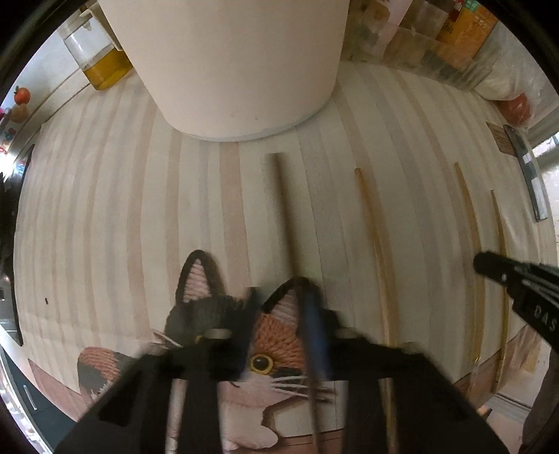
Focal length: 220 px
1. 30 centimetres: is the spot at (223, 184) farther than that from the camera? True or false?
False
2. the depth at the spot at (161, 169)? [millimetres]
155 millimetres
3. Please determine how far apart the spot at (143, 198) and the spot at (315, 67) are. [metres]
0.166 metres
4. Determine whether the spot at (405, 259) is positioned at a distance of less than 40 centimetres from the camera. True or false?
True
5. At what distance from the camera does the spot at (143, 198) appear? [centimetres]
15.1 centimetres
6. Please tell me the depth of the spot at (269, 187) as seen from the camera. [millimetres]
156 millimetres
